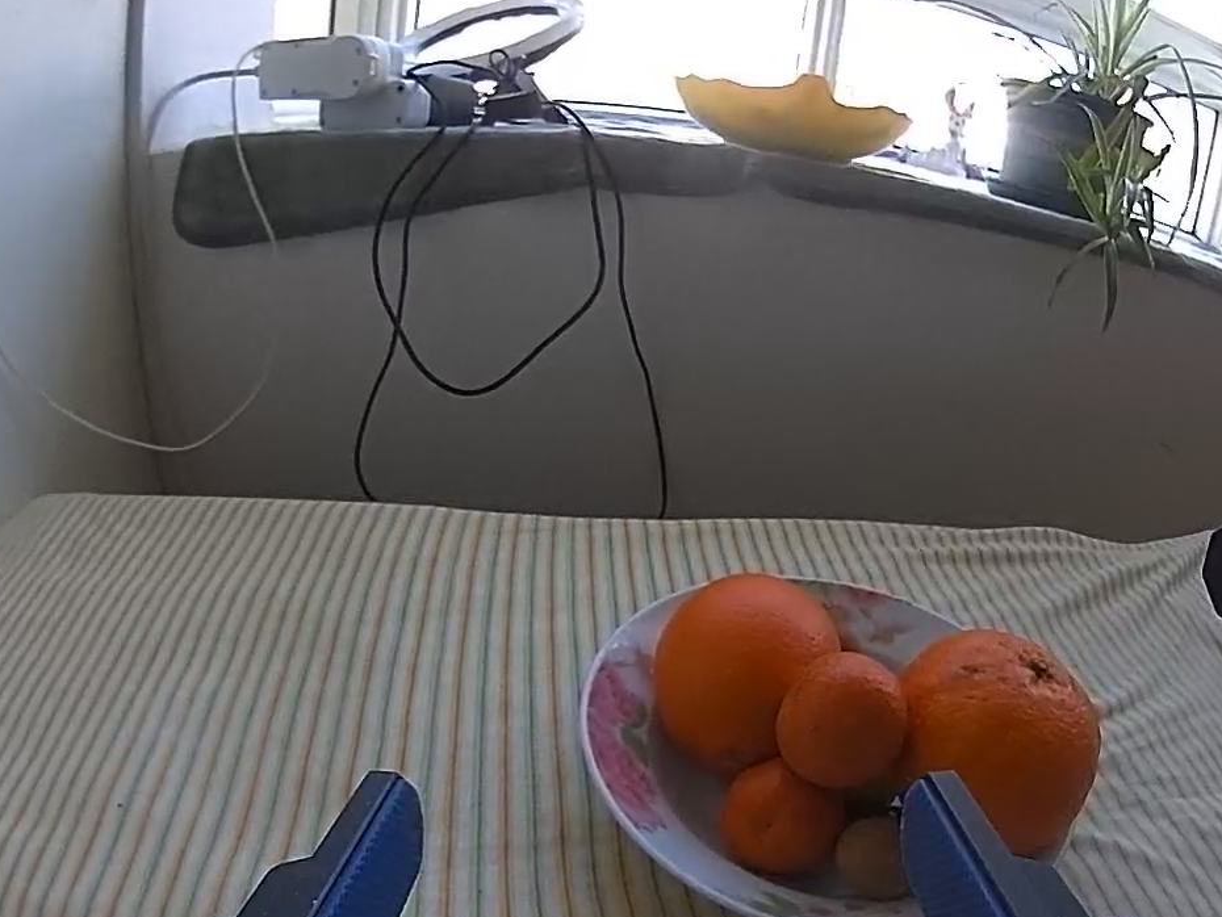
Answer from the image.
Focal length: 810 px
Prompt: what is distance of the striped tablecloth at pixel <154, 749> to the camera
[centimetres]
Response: About 25 cm

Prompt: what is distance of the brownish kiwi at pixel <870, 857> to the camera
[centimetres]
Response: About 22 cm

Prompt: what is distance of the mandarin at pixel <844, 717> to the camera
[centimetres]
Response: About 21 cm

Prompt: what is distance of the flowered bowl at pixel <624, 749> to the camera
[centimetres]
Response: About 26 cm

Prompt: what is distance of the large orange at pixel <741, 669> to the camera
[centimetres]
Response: About 25 cm

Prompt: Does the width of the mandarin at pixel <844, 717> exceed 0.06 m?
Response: No

